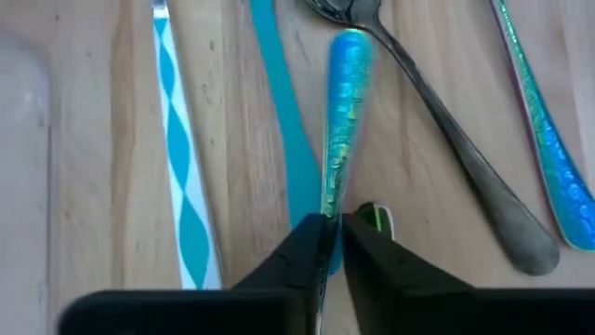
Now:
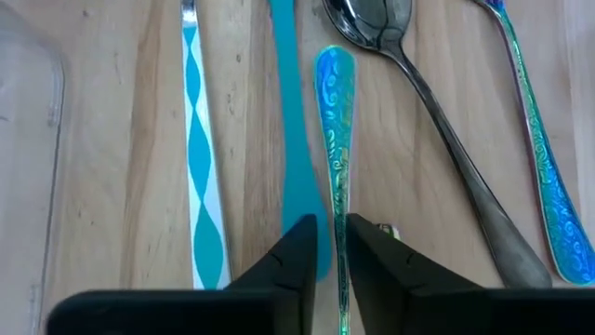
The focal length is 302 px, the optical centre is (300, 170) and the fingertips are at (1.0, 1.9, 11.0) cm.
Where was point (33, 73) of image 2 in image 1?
[16, 78]
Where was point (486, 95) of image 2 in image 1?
[473, 59]
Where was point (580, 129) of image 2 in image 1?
[580, 88]
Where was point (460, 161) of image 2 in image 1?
[450, 132]
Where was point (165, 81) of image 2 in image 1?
[140, 77]
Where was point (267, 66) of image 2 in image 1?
[241, 51]
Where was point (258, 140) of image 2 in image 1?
[238, 129]
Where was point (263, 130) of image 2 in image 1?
[242, 118]
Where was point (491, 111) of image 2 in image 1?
[479, 75]
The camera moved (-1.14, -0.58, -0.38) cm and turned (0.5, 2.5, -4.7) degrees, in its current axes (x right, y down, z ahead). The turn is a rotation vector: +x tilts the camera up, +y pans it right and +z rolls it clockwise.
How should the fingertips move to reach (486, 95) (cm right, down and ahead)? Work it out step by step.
Same point in image 1: (473, 59)
Lens distortion: small
With the camera's turn undone = (473, 59) rotated by (-0.5, -2.5, 4.7) degrees = (464, 78)
Parallax in x = 464 − 486 = -22 px
Pixels from centre = 464 − 300 = 164 px
Depth = (focal length × move right − pixels from centre × move ahead) / parallax = (302 × (-1.14) − 164 × (-0.38)) / (-22) = (-344.28 − (-62.32)) / (-22) = -281.96 / (-22) = 12.8 cm
Right of the camera = (x − centre x) × depth / focal length = (486 − 300) × 12.8 / 302 = 7.9 cm
Down from the camera = (y − centre y) × depth / focal length = (95 − 170) × 12.8 / 302 = -3.2 cm
Offset = (right, down, depth) − fingertips = (7.9, -3.2, 12.8) − (1.0, 1.9, 11.0) = (6.9, -5.1, 1.8) cm
Would closing now pinch that exact spot? no
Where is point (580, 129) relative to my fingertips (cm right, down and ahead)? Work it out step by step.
Same point in image 1: (580, 88)
Lens distortion: small
With the camera's turn undone = (580, 88) rotated by (-0.5, -2.5, 4.7) degrees = (561, 116)
Parallax in x = 561 − 580 = -19 px
Pixels from centre = 561 − 300 = 261 px
Depth = (focal length × move right − pixels from centre × move ahead) / parallax = (302 × (-1.14) − 261 × (-0.38)) / (-19) = (-344.28 − (-99.18)) / (-19) = -245.1 / (-19) = 12.9 cm
Right of the camera = (x − centre x) × depth / focal length = (580 − 300) × 12.9 / 302 = 12.0 cm
Down from the camera = (y − centre y) × depth / focal length = (129 − 170) × 12.9 / 302 = -1.8 cm
Offset = (right, down, depth) − fingertips = (12.0, -1.8, 12.9) − (1.0, 1.9, 11.0) = (11.0, -3.7, 1.9) cm
Would closing now pinch that exact spot? no
